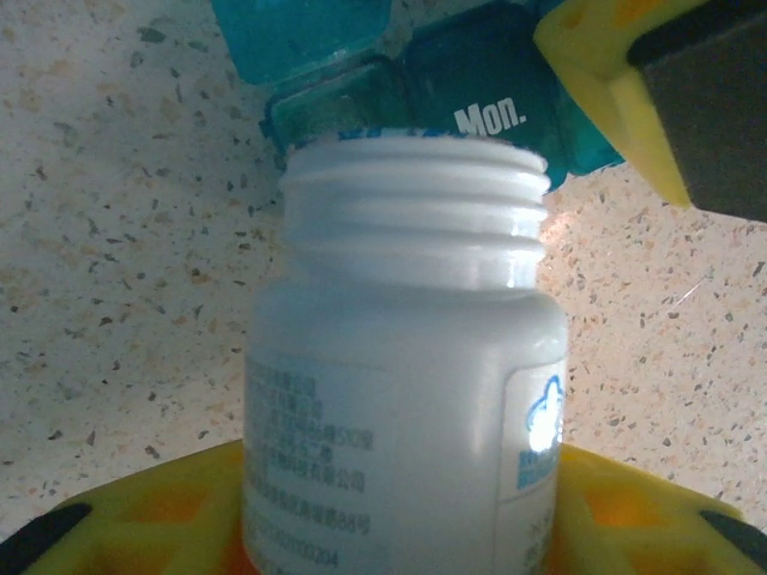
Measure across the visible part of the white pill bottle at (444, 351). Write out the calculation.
Real size: about 4.4 cm
Edge pixels: (246, 350), (566, 353)
Size in pixels = sqrt((566 - 246)^2 + (353 - 350)^2) = 320 px
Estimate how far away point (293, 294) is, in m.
0.060
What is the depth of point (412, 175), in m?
0.056
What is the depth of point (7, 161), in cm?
9.6
